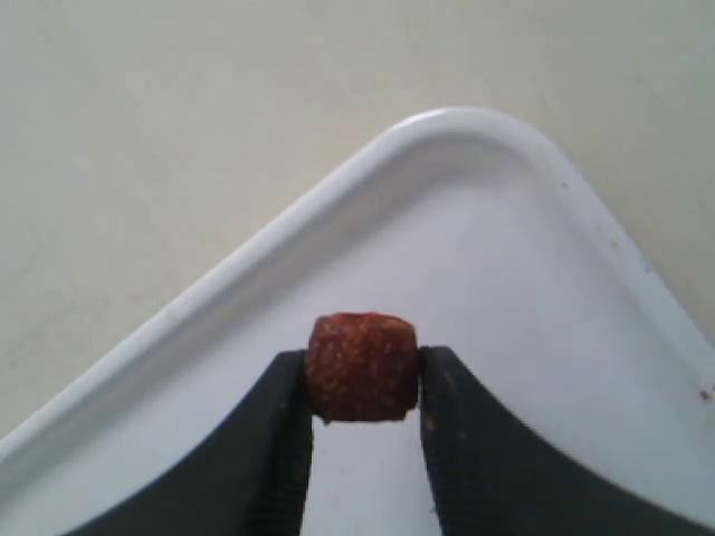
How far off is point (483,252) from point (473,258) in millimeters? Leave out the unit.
3
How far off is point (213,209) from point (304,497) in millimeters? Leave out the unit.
89
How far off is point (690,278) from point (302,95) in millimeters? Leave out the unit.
109
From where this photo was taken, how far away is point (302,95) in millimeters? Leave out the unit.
151
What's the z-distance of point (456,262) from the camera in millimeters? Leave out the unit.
148
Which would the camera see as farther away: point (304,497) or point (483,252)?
point (483,252)
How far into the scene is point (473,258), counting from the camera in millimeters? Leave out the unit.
147
